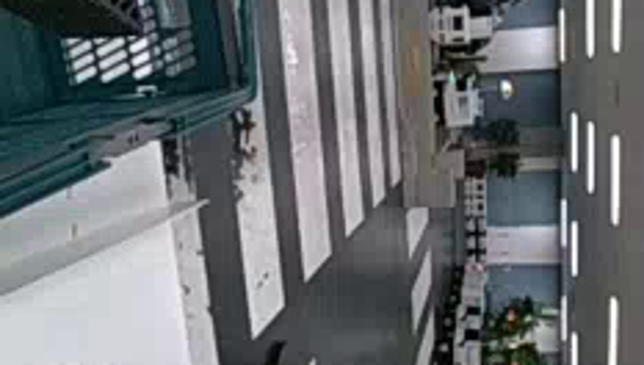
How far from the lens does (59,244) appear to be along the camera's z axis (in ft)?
1.56

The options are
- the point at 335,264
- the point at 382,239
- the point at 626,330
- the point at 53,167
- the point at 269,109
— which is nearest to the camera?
the point at 53,167

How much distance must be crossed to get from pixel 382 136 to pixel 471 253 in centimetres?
714.1

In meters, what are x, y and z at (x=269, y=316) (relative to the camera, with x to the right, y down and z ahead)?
(-0.238, 0.625, 2.792)

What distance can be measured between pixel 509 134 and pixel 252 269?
32.550 feet

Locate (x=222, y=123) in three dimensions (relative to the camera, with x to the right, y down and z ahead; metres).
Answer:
(-0.387, -0.233, 2.420)

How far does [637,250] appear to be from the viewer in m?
6.75

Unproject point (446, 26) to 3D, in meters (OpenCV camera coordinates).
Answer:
(1.812, -2.258, 8.645)

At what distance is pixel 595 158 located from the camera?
9.48 m

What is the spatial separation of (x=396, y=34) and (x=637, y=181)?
3291 mm

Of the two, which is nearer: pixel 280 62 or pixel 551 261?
pixel 280 62

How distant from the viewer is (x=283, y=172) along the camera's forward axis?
3.05 m

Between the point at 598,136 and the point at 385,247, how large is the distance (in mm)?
5481

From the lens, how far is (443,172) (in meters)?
6.88

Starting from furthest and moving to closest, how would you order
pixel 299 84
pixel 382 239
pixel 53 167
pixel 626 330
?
1. pixel 626 330
2. pixel 382 239
3. pixel 299 84
4. pixel 53 167

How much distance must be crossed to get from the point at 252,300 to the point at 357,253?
1.94 m

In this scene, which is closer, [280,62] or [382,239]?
[280,62]

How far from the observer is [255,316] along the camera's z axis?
8.718 ft

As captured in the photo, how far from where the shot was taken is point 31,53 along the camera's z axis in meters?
0.45

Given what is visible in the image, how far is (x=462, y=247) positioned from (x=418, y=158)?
5.74 metres

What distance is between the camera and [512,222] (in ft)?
38.20

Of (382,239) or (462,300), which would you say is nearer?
(382,239)

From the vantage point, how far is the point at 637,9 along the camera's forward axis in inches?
261.32
